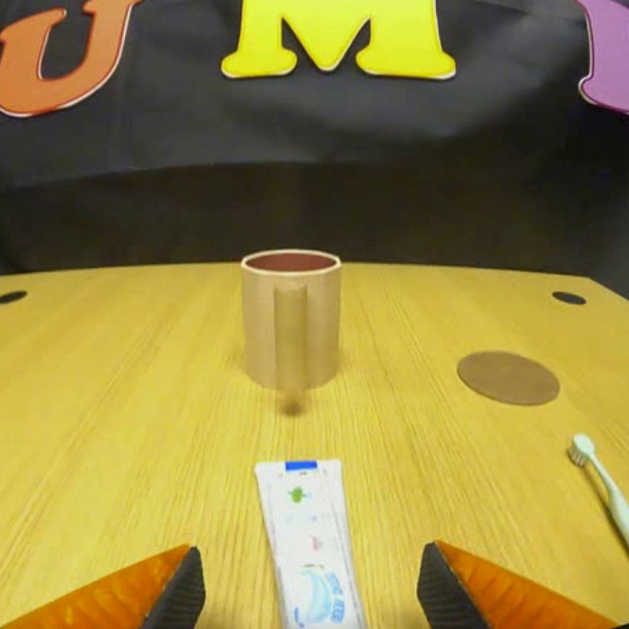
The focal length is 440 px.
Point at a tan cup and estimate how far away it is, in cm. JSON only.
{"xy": [286, 275], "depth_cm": 27.1}
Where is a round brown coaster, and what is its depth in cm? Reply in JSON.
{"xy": [496, 372], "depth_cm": 35.7}
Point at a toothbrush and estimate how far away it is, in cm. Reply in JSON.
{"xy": [582, 456], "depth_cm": 24.7}
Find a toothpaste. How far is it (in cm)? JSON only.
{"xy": [304, 578], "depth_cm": 16.5}
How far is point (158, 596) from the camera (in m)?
0.109
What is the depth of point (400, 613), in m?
0.165
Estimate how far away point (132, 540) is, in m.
0.194
